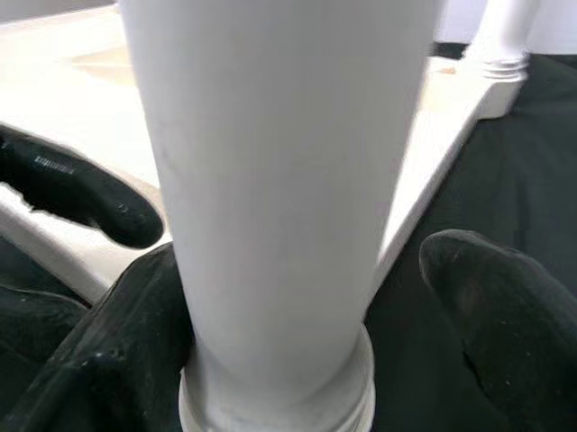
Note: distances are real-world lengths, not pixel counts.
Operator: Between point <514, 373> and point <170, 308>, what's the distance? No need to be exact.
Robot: It comes to 0.06 m.
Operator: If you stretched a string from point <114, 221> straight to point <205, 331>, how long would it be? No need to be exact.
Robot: About 0.07 m, straight-line.
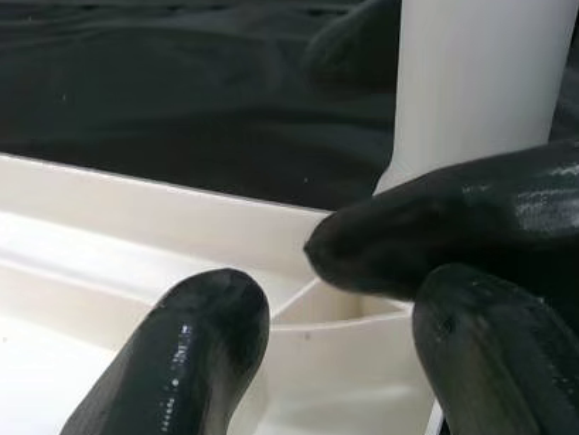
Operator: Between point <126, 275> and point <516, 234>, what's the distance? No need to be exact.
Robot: It comes to 0.18 m.
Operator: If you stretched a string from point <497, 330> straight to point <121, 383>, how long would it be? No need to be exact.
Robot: About 0.05 m, straight-line.
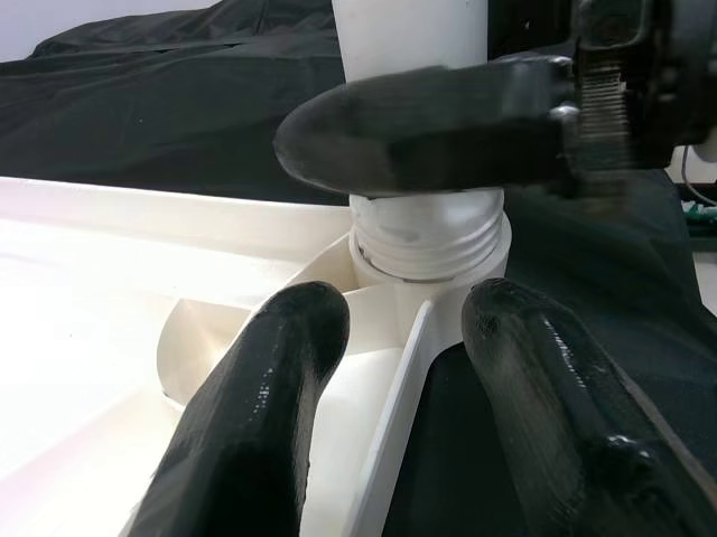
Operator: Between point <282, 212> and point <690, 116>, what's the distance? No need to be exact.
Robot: It comes to 0.14 m.
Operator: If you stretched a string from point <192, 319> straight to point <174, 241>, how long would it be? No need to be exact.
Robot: About 0.07 m, straight-line.
